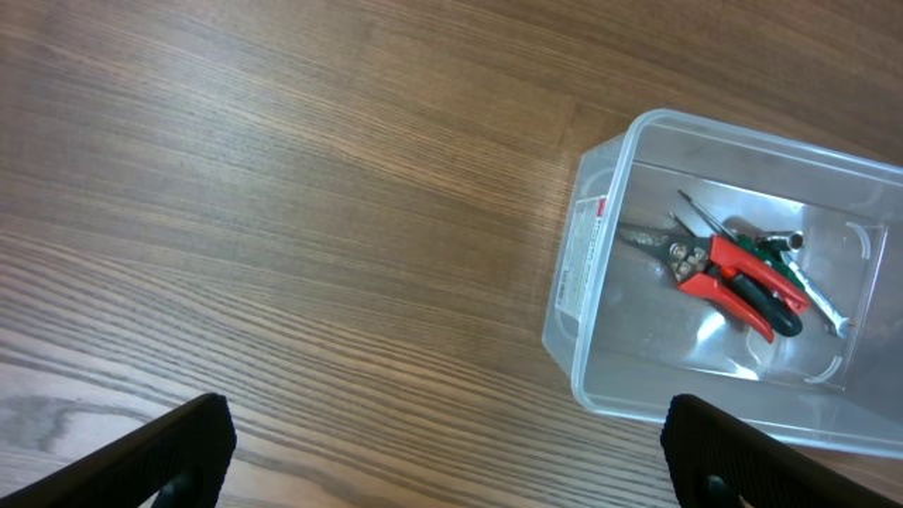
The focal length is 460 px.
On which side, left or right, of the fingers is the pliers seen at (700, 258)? right
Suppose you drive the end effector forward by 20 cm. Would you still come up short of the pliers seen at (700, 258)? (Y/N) Y
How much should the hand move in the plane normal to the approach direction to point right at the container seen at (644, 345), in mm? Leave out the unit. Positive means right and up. 158, -162
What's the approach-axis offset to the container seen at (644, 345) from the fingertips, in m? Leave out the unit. 0.238
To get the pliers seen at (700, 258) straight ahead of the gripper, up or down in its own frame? down
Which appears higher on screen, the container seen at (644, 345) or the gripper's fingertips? the container seen at (644, 345)
